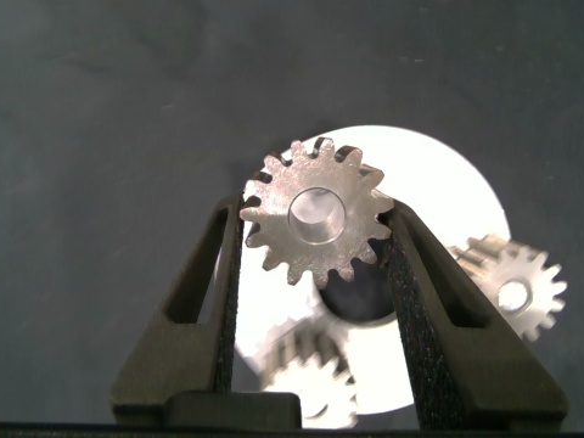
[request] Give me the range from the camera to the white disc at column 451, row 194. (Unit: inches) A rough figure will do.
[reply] Looks like 7 in.
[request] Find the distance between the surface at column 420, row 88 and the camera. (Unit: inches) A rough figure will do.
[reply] Maybe 7 in.
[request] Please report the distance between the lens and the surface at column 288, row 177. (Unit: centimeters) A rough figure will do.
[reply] About 11 cm.
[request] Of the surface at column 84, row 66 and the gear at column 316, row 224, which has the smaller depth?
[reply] The closer one is the gear at column 316, row 224.
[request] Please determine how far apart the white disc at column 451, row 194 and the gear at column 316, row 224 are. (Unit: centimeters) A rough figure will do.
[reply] Straight line: 10 cm.
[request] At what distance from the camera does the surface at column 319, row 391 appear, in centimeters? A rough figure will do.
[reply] I'd estimate 16 cm.
